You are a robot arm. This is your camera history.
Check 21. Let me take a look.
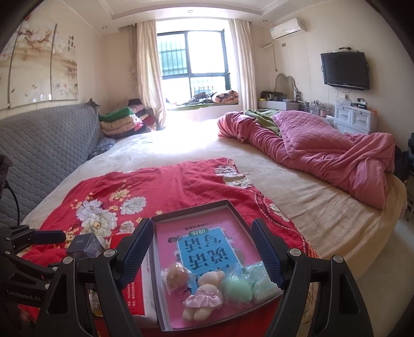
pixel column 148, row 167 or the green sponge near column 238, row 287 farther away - Pixel column 148, row 167.
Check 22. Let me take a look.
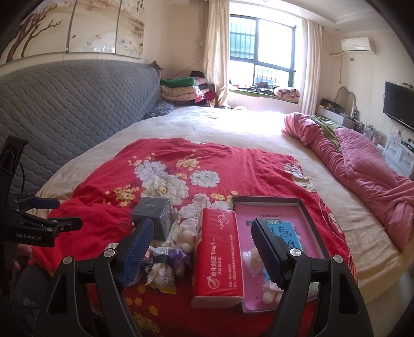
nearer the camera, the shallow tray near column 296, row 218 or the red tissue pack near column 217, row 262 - The red tissue pack.
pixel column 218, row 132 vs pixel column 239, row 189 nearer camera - Pixel column 239, row 189.
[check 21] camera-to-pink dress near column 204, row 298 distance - 0.19 m.
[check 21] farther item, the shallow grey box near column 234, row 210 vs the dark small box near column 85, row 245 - The shallow grey box.
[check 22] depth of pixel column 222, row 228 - 0.28 m.
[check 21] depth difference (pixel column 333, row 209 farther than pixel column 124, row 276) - 0.31 m.
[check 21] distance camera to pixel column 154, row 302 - 0.20 m.
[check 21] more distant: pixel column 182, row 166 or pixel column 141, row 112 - Pixel column 141, row 112.
